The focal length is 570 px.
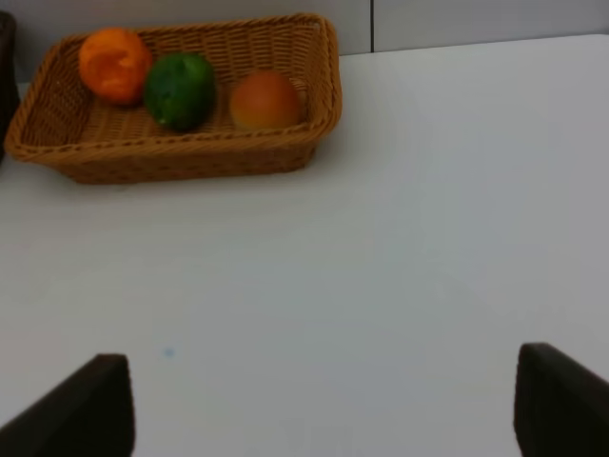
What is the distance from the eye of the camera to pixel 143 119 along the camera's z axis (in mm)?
592

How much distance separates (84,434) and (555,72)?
60.2 cm

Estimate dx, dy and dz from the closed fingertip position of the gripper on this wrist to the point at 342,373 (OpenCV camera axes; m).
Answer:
(0.022, 0.067, 0.279)

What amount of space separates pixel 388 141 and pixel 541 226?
0.161m

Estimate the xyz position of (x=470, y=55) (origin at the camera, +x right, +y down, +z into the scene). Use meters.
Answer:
(0.180, -0.190, 0.620)

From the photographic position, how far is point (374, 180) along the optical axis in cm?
51.7

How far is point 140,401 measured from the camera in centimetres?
40.2

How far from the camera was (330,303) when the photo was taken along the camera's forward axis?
0.437 meters

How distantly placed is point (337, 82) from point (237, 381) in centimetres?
27.2

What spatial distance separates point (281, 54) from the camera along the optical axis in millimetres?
598

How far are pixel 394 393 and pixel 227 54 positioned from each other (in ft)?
1.266

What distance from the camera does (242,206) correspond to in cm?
51.3

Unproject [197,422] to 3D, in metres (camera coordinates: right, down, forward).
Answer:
(-0.071, 0.127, 0.388)

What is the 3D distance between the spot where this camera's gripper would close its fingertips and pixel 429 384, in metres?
0.288

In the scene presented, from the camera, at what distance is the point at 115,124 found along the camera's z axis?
0.594 meters

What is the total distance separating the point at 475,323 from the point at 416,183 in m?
0.146

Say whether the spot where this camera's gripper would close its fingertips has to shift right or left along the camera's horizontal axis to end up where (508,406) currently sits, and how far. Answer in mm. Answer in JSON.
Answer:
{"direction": "right", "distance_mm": 128}

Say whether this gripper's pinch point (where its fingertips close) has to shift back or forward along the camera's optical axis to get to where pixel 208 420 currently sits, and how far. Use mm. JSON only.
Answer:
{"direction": "forward", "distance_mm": 268}

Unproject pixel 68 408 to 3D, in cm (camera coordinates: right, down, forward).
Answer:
(-3.8, 2.8, 9.3)

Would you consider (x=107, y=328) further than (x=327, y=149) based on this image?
No

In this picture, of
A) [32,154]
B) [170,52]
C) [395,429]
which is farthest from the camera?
[170,52]

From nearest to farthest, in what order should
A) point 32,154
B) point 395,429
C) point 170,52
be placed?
point 395,429 → point 32,154 → point 170,52

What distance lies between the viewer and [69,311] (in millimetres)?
458

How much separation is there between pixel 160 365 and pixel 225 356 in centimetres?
4.8

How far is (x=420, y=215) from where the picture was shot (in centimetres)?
48.4

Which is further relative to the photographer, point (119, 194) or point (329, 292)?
point (119, 194)
